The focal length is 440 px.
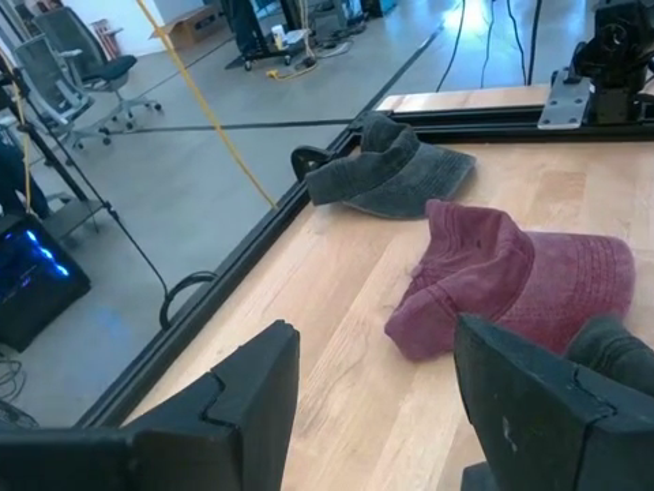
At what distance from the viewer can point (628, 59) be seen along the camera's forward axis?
48.2cm

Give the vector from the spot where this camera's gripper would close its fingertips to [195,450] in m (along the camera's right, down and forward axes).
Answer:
(-0.025, 0.002, -0.062)

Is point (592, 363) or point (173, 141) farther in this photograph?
point (173, 141)

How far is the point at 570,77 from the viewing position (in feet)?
2.066

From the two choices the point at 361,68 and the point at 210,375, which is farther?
the point at 361,68

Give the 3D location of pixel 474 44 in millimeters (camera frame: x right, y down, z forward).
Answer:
(1151, -1564, 3421)

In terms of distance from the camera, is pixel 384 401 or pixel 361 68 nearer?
pixel 384 401

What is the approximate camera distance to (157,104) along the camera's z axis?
462.8cm

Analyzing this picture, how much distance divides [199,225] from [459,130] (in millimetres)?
2104

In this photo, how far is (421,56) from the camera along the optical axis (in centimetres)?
358.1

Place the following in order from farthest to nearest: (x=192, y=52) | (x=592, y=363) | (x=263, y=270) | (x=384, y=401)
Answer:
(x=192, y=52) > (x=263, y=270) > (x=384, y=401) > (x=592, y=363)

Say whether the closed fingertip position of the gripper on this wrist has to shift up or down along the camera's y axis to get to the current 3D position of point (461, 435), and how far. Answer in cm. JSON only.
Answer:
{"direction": "down", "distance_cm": 12.0}

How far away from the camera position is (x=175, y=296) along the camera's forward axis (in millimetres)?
1693

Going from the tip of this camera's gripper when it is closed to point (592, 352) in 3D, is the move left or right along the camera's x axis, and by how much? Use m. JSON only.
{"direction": "right", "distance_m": 0.169}

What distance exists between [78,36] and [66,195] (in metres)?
1.857

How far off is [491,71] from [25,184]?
311.2 centimetres

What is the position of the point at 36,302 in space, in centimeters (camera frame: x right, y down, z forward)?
(-140.8, 27.4, 213.3)

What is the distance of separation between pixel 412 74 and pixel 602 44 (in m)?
3.086

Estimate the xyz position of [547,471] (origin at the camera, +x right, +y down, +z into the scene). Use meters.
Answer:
(0.034, 0.035, 0.067)

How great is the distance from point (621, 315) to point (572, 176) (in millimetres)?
229

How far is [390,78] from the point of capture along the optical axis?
3424mm

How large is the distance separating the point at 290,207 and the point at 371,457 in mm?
371

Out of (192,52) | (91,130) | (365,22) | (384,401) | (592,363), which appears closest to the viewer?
(592,363)

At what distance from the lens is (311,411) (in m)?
0.378

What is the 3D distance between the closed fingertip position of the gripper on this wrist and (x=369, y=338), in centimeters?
31.9

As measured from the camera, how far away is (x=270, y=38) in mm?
4856

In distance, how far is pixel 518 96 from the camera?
680mm
